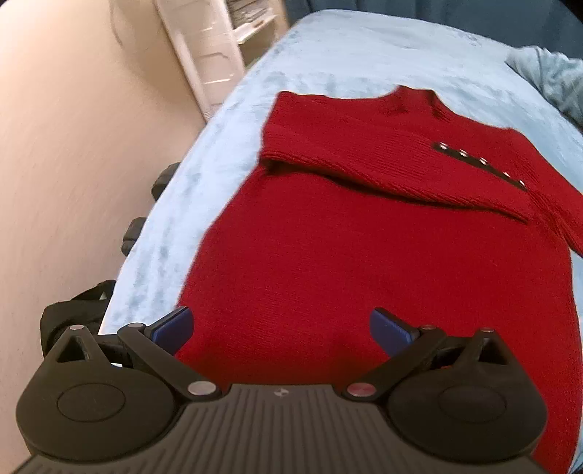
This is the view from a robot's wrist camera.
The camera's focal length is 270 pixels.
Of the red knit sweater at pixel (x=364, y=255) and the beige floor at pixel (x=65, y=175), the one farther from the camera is the beige floor.
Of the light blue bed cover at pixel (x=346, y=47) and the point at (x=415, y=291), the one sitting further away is the light blue bed cover at pixel (x=346, y=47).
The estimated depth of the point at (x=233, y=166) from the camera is 38.8 cm.
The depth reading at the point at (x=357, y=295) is 24.2 cm.
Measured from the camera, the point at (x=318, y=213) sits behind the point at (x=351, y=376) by 9.8 cm.
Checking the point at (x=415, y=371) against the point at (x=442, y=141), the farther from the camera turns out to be the point at (x=442, y=141).
